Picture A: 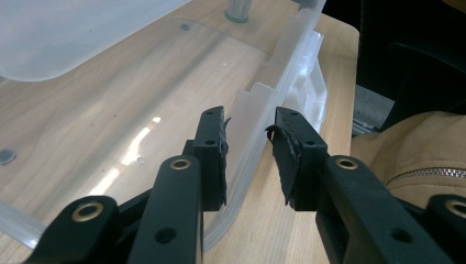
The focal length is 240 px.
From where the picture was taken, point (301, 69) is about 13.4 cm away.
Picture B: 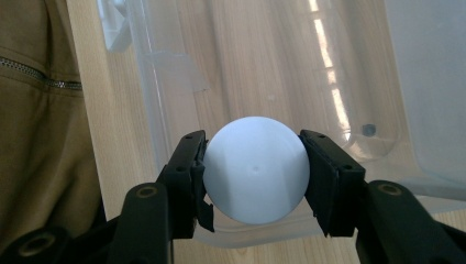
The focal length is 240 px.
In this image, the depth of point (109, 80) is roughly 22.0 cm.
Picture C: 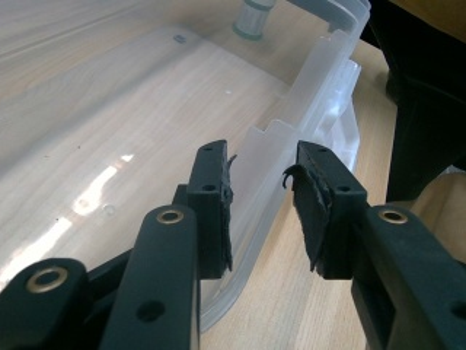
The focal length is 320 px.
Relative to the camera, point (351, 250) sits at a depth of 8.2 cm.
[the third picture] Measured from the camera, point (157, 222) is 7.5 cm away.
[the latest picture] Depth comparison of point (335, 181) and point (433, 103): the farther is point (433, 103).
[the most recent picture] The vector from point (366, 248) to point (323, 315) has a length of 13.4 cm.
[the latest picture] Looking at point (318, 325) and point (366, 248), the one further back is point (318, 325).
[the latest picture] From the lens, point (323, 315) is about 18.8 cm away.
